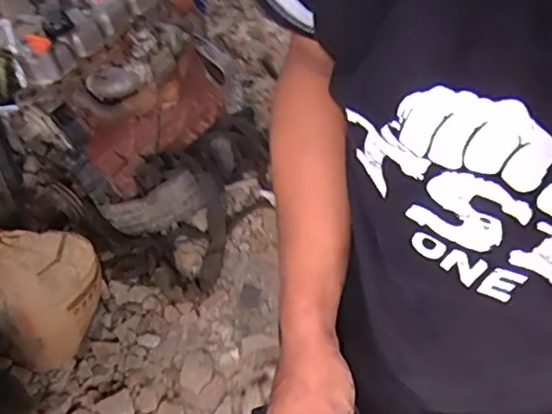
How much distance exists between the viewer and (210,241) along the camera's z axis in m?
1.834

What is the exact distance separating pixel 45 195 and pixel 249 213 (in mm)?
786

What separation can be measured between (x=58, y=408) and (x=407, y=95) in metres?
1.483

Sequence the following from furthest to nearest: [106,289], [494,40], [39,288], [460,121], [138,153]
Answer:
[138,153] → [106,289] → [39,288] → [460,121] → [494,40]

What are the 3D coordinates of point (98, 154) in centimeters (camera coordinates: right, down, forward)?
(-54.9, -16.3, 178.6)

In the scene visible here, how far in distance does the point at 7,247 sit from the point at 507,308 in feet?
4.901

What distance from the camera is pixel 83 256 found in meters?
1.606

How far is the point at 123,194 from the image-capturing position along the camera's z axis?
183.4cm

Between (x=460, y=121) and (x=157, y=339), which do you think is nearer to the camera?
(x=460, y=121)

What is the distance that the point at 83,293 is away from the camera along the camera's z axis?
154.4 cm

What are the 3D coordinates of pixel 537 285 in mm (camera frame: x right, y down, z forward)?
(154, 46, 353)

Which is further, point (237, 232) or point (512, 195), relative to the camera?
point (237, 232)

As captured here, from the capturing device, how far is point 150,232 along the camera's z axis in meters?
1.835

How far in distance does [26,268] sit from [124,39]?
0.668 meters

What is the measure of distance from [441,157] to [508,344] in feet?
0.534

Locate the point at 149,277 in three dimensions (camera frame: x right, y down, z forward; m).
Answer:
(-0.380, 0.211, 1.744)

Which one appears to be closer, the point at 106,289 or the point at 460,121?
the point at 460,121

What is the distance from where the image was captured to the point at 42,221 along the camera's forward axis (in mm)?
2067

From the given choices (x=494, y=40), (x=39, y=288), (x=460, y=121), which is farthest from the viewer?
(x=39, y=288)

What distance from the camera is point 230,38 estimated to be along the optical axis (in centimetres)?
271.6

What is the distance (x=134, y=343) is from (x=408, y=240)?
1.381 m

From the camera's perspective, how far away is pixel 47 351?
4.931 feet

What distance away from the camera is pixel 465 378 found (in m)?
0.431
